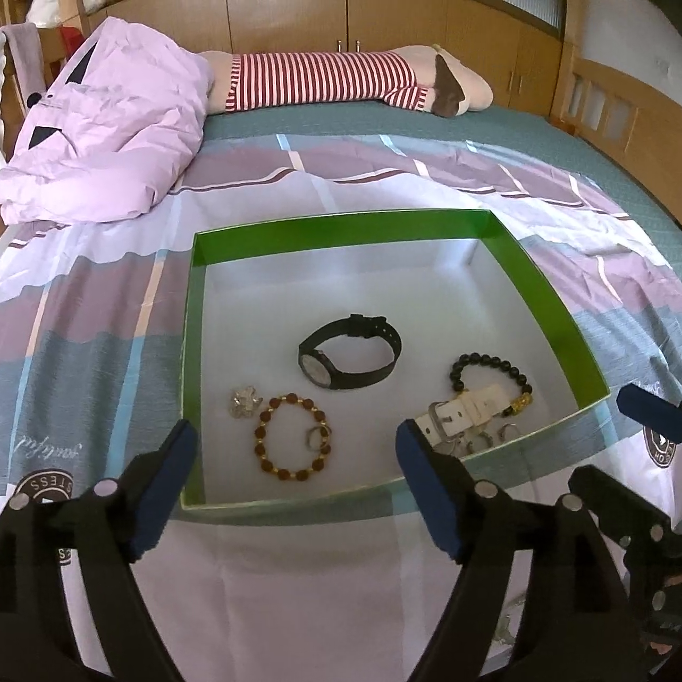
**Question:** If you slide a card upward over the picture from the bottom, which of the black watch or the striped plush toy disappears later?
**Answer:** the striped plush toy

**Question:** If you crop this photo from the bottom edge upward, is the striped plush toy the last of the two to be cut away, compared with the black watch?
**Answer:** yes

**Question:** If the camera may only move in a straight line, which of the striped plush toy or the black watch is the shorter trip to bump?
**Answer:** the black watch

